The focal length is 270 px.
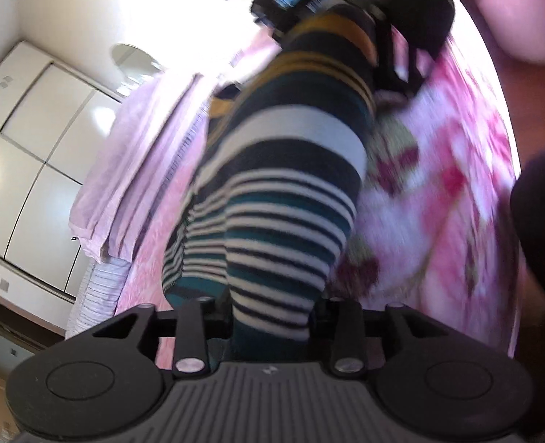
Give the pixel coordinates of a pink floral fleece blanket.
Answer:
[438,193]

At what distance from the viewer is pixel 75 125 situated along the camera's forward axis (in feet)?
5.788

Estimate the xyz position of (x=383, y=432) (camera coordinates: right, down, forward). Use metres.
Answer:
(0.021, 0.041, 0.037)

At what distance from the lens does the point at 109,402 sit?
1.60 inches

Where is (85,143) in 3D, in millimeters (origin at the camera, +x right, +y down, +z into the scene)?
(-1576, -667, 1826)

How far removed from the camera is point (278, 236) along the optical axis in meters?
0.086

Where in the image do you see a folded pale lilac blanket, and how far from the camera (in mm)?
[129, 164], 763 mm

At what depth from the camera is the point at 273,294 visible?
0.280 ft

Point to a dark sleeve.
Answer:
(541, 216)

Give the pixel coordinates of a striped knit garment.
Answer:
(275, 193)

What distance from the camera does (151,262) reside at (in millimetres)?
588

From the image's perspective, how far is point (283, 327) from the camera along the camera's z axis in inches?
3.39

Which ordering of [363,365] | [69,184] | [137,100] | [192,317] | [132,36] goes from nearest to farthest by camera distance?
[363,365] → [192,317] → [137,100] → [132,36] → [69,184]

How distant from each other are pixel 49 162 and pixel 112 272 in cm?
172.8

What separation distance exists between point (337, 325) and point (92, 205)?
0.890 m

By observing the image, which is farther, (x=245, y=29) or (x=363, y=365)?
(x=245, y=29)

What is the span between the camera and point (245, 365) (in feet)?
0.199

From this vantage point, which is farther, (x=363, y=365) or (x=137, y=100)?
(x=137, y=100)

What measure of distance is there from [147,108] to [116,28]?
1.210 meters

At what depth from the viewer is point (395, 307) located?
0.290 feet

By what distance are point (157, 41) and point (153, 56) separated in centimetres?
17.4
